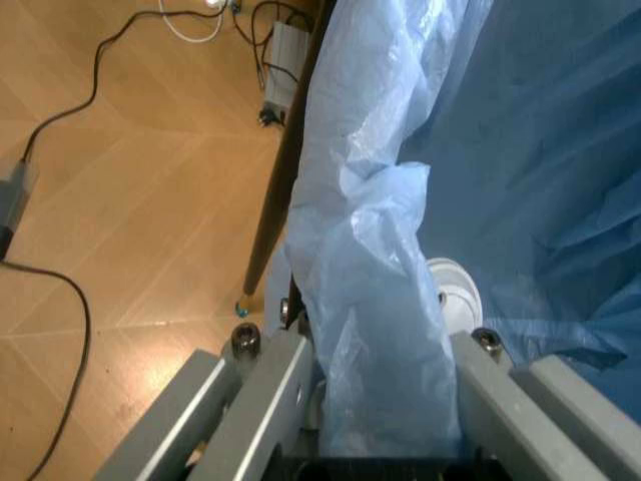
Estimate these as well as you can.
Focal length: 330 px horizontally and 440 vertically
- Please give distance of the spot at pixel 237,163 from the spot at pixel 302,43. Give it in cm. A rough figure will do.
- 38 cm.
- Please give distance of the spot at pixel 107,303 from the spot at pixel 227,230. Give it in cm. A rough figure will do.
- 29 cm.
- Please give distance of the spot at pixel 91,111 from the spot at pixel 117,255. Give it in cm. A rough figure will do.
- 31 cm.
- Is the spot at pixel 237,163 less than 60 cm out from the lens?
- No.
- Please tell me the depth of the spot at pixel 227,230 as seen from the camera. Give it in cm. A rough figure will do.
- 84 cm.
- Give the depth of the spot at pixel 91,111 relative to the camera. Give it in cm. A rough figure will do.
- 83 cm.
